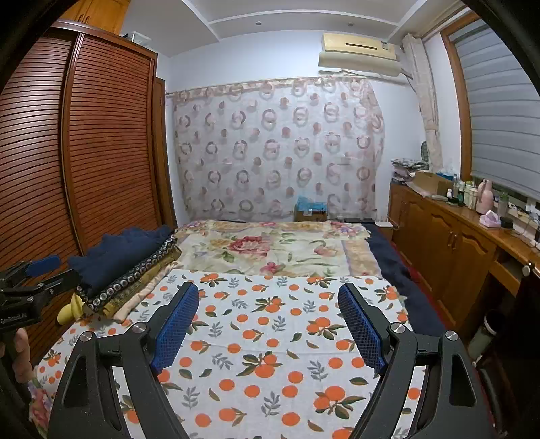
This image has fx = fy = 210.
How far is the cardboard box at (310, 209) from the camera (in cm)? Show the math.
Actual size ≈ 29.7 cm
Edge pixels: (294, 209), (326, 209)
Size in the image = 326 − 294 = 32 px
Distance from the camera = focal length × actual size ÷ size in the image = 210 × 29.7 ÷ 32 = 194.9 cm
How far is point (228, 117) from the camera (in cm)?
193.0
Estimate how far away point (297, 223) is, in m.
1.535
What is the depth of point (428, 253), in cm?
120.4
